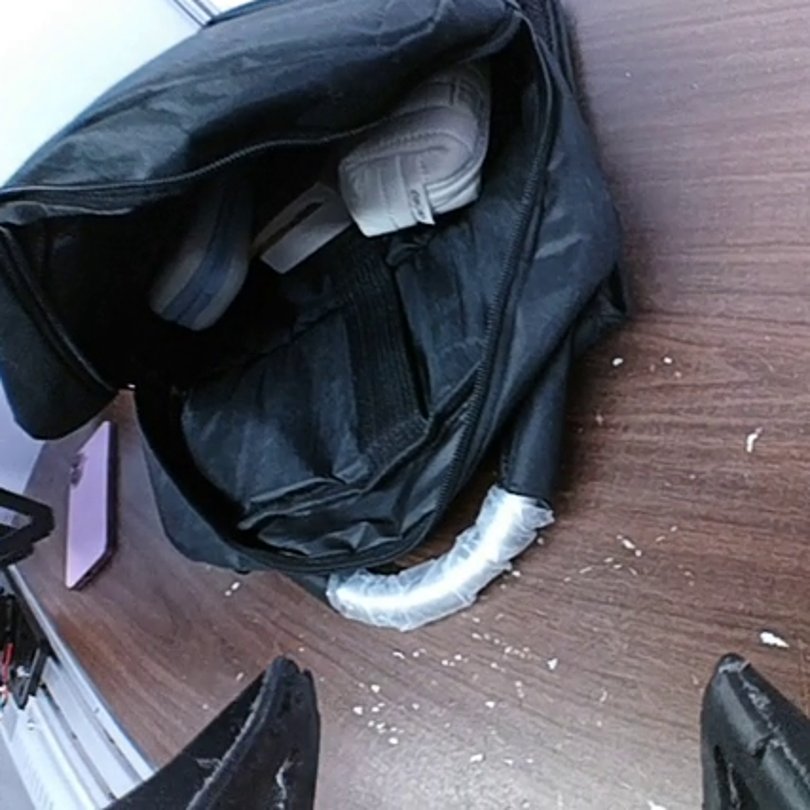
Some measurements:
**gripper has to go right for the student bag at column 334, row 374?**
Nope.

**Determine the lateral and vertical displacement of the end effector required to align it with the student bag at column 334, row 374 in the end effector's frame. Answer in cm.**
Left by 8.6 cm, down by 5.6 cm.

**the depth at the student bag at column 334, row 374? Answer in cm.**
32.7 cm.

